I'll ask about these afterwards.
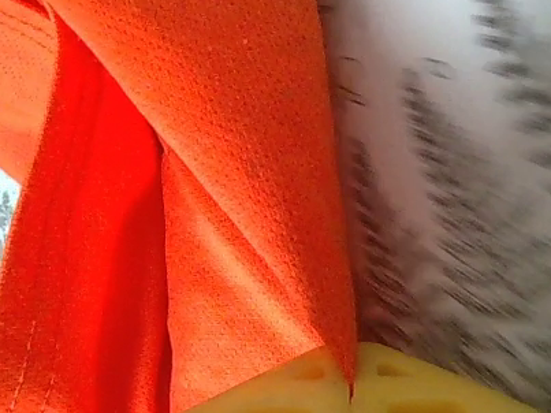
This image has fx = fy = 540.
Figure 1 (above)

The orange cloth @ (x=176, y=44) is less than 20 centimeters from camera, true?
Yes.
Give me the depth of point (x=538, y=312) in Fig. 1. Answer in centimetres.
7.5 centimeters.
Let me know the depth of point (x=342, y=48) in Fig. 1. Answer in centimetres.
10.3 centimeters.
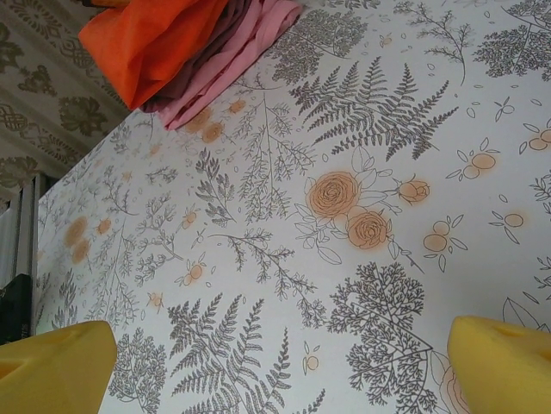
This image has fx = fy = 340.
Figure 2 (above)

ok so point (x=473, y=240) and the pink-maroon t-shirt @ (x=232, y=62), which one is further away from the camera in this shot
The pink-maroon t-shirt @ (x=232, y=62).
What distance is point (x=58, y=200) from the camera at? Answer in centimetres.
47.3 centimeters.
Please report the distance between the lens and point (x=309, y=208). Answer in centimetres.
25.4 centimeters.
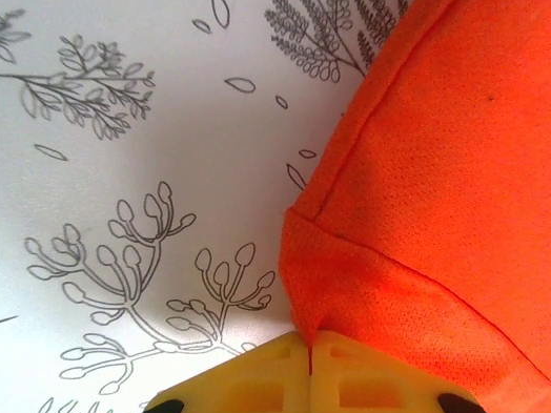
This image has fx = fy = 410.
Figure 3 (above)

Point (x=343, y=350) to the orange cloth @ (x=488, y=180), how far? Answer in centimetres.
5.6 centimeters.
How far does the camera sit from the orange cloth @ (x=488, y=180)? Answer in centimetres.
9.9 centimeters.
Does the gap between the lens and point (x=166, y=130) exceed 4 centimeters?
Yes.
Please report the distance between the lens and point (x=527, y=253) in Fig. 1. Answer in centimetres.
7.5 centimeters.
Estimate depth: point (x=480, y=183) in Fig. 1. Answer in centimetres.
8.0 centimeters.
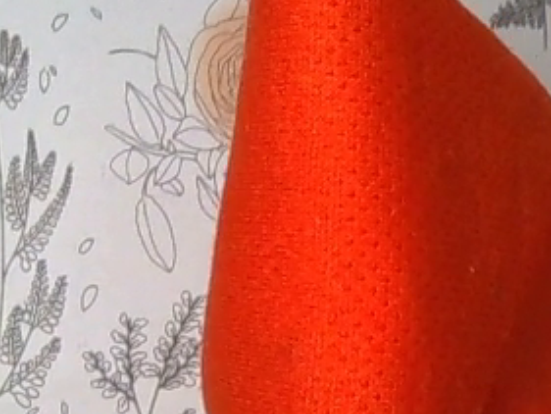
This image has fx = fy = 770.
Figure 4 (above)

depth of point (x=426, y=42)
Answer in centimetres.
8.3 centimeters.
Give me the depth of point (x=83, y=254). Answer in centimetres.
20.2 centimeters.
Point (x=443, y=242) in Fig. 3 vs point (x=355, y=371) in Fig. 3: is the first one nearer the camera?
No.
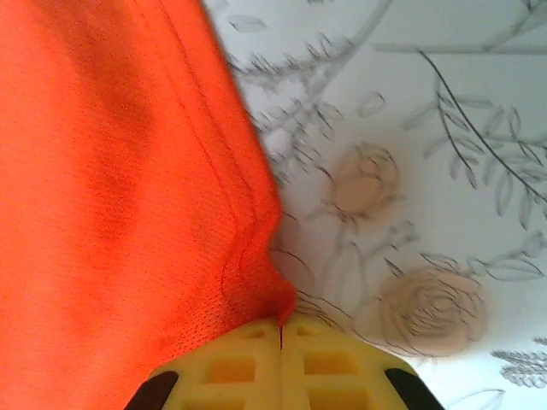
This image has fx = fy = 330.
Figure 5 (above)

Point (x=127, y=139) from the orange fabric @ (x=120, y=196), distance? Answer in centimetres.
1.7 centimeters.
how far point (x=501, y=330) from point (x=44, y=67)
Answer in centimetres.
14.5 centimeters.
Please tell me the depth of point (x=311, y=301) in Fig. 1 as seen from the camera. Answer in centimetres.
9.0 centimeters.
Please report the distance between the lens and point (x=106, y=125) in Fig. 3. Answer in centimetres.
8.1 centimeters.
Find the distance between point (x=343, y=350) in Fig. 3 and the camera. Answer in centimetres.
8.1 centimeters.
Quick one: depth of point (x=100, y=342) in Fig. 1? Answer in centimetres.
14.1 centimeters.
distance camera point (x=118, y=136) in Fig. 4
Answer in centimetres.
20.6 centimeters.
